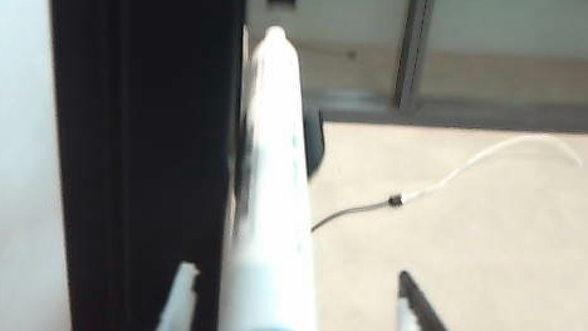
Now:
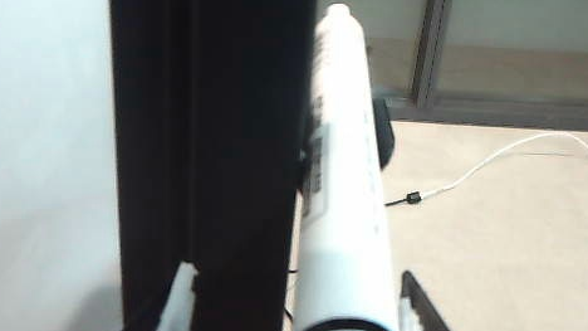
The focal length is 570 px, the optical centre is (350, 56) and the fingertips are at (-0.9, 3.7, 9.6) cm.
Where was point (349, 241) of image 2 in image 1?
[272, 260]
